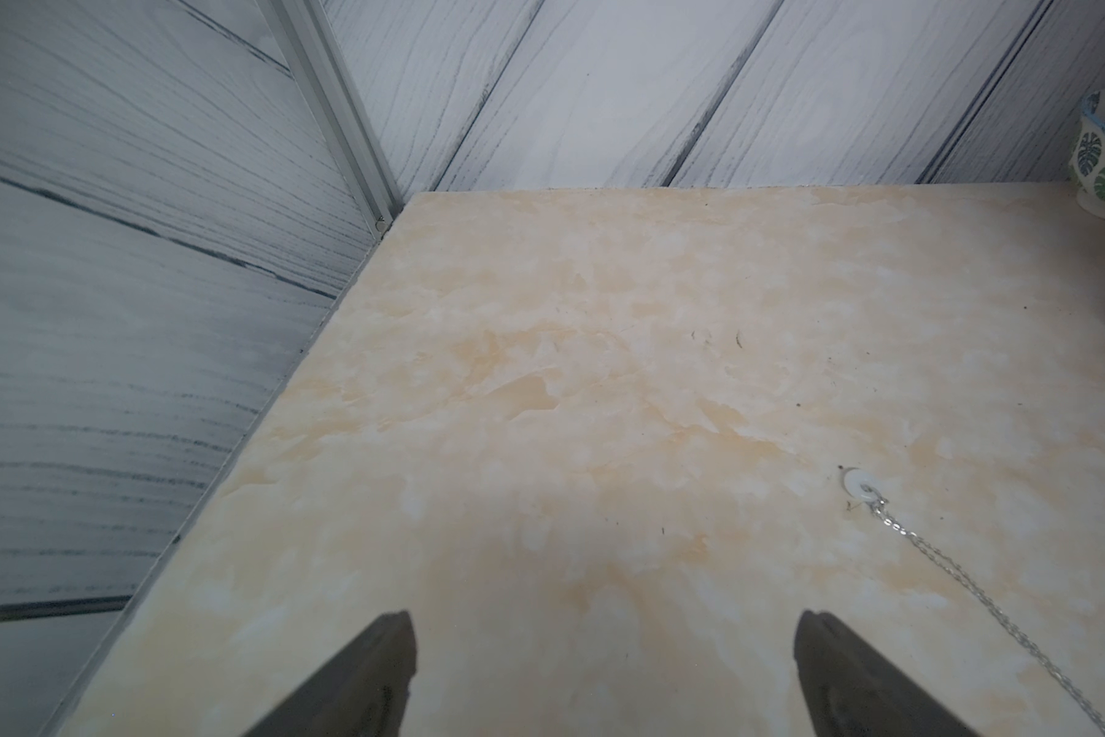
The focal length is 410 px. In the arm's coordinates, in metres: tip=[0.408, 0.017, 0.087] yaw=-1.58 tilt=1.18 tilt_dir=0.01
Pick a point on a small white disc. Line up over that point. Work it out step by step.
Small white disc: pixel (857, 477)
Where the gripper would land: (601, 678)
Offset right in the picture ≈ 0.124 m
Offset up in the picture ≈ 0.075 m
Picture right, in the arm's axes = (cos(yaw), sin(yaw)) = (cos(-1.58), sin(-1.58)) = (-0.009, -1.000)
Picture up, in the arm's axes = (-sin(yaw), cos(yaw)) = (1.000, -0.009)
Move = offset right × picture right + offset up × picture up = 0.124 × (-0.009, -1.000) + 0.075 × (1.000, -0.009) = (0.074, -0.125) m
New position = tip + move = (0.408, 0.017) + (0.074, -0.125) = (0.482, -0.108) m
Distance to move = √(0.074² + (-0.125)²) = 0.145 m
Lined up to begin with (within 0.02 m)? 0.145 ≥ 0.02, so no
